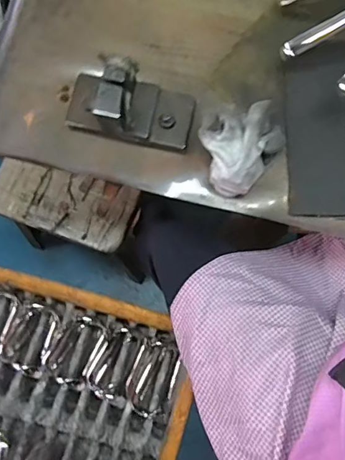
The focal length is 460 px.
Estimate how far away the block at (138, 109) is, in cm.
47.9
